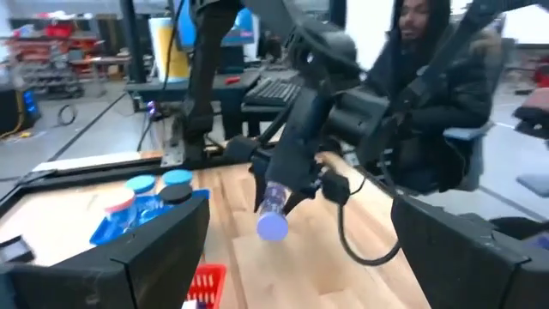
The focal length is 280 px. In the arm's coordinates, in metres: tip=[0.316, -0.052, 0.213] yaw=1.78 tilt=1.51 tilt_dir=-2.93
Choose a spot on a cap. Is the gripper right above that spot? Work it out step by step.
Cap: at (271, 227)
Where the gripper would land: below the picture
Gap right in the picture: about -0.025 m
Gap up in the picture: about 0.230 m
Picture right, in the arm's axes = (cos(yaw), sin(yaw)) = (cos(1.78), sin(1.78)) = (-0.208, 0.978)
Picture up, in the arm's axes = (-sin(yaw), cos(yaw)) = (-0.978, -0.208)
Move = gap right * picture right + gap up * picture up = -0.025 * (-0.208, 0.978) + 0.230 * (-0.978, -0.208) = (-0.220, -0.072) m
Target = tip + move = (0.316, -0.052) + (-0.220, -0.072) = (0.096, -0.124) m
Distance to move = sqrt((-0.220)^2 + (-0.072)^2) = 0.231 m
Lined up (within 0.02 m)? 0.231 >= 0.02, so no
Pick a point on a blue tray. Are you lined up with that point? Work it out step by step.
Blue tray: at (107, 232)
Where the gripper would land: below the picture
Gap right in the picture: about -0.248 m
Gap up in the picture: about 0.212 m
Picture right, in the arm's axes = (cos(yaw), sin(yaw)) = (cos(1.78), sin(1.78)) = (-0.208, 0.978)
Picture up, in the arm's axes = (-sin(yaw), cos(yaw)) = (-0.978, -0.208)
Move = gap right * picture right + gap up * picture up = -0.248 * (-0.208, 0.978) + 0.212 * (-0.978, -0.208) = (-0.156, -0.287) m
Target = tip + move = (0.316, -0.052) + (-0.156, -0.287) = (0.160, -0.339) m
Distance to move = sqrt((-0.156)^2 + (-0.287)^2) = 0.327 m
Lined up (within 0.02 m)? 0.327 >= 0.02, so no
